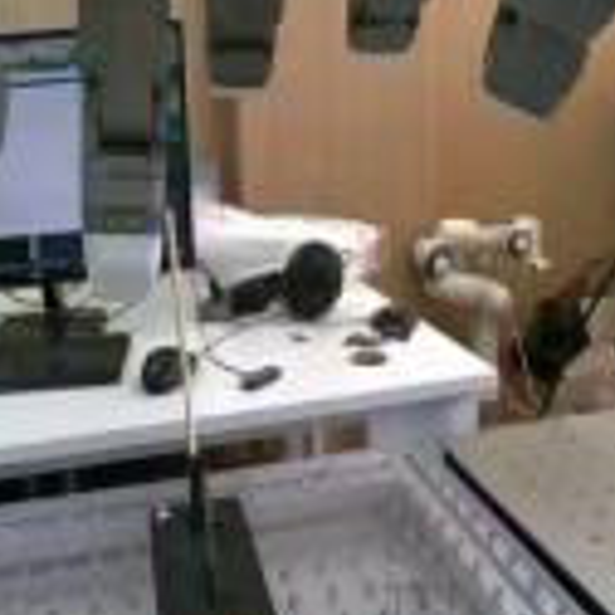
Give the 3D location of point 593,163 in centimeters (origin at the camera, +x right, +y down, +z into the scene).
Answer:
(133.0, -51.2, 329.3)

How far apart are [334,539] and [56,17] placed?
2.58m

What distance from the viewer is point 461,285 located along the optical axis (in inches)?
110.96

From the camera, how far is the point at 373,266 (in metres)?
1.40

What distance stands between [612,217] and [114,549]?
3.34 metres

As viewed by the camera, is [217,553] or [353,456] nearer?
[217,553]

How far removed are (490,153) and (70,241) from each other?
2.37 m

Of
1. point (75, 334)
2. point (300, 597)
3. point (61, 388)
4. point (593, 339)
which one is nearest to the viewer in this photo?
point (300, 597)

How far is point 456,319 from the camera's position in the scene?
10.346ft

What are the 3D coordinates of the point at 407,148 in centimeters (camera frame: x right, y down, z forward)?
(42.5, -51.8, 295.3)

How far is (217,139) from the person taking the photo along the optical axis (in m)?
2.87

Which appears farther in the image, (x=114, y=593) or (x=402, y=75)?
(x=402, y=75)

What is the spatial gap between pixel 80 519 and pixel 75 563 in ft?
0.15

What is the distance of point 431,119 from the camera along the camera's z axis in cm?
297.8

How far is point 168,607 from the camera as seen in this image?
1.301 feet

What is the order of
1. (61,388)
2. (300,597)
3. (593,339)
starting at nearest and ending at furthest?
(300,597)
(61,388)
(593,339)

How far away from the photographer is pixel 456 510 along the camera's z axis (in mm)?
510

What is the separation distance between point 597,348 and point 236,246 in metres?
1.89

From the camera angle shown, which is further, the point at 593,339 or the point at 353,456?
the point at 593,339

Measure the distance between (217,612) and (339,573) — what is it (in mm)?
89

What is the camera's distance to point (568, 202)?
3.28 metres

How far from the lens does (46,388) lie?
3.047 feet

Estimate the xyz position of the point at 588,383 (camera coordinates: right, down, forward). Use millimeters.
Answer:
(913, 187, 2308)
